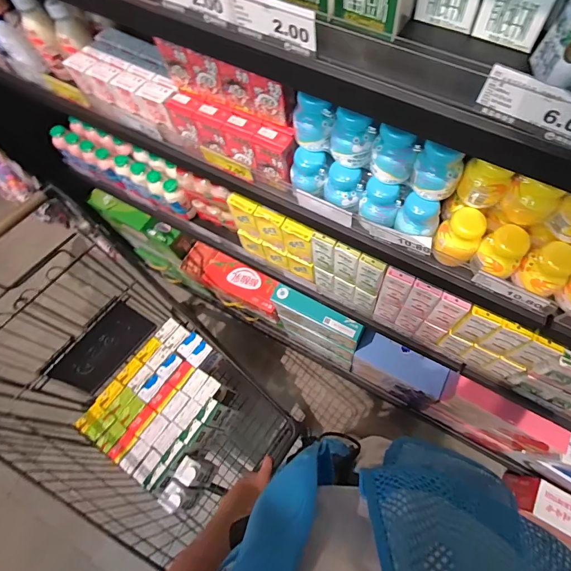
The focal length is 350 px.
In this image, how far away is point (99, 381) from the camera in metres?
1.015

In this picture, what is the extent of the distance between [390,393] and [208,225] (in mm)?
837

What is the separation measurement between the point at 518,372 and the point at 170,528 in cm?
77.0

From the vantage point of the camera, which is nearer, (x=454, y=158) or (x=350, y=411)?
(x=454, y=158)

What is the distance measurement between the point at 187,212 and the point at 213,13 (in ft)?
2.119

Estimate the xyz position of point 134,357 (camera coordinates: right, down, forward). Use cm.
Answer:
(-39.5, 18.4, 104.8)

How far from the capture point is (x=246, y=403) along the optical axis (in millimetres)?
1037

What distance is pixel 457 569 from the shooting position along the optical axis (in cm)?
25.3

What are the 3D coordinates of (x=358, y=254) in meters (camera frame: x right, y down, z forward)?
(0.134, -0.059, 0.611)

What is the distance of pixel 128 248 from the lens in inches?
56.32

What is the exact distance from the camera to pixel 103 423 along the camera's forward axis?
995 millimetres

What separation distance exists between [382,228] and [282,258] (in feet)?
1.243

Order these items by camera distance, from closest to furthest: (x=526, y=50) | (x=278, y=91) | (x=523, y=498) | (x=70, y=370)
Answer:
(x=526, y=50)
(x=278, y=91)
(x=70, y=370)
(x=523, y=498)

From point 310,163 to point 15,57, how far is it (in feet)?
2.035

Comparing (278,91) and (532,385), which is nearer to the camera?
(278,91)

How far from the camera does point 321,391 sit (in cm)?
145.0

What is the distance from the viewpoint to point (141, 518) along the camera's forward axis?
808 mm

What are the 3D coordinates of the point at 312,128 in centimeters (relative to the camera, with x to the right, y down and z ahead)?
(3.7, -20.4, 43.5)

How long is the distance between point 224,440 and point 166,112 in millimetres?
815

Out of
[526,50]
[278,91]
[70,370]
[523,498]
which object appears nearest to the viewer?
[526,50]

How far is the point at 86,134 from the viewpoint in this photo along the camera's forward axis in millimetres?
1013

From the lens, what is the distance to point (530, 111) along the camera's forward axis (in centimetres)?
22.5

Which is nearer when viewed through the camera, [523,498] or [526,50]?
[526,50]
